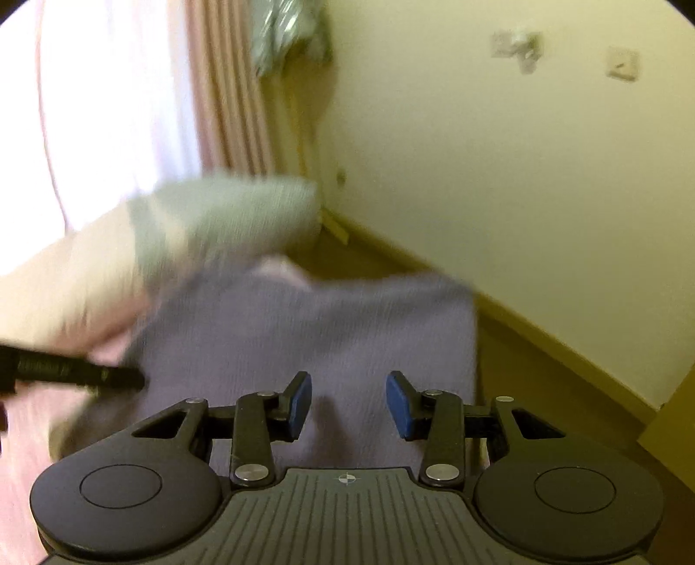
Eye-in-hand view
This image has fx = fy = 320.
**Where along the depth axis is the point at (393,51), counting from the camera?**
1088 millimetres

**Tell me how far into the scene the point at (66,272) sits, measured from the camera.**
487 millimetres

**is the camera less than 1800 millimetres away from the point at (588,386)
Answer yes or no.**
yes

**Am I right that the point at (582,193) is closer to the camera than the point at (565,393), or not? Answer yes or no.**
yes

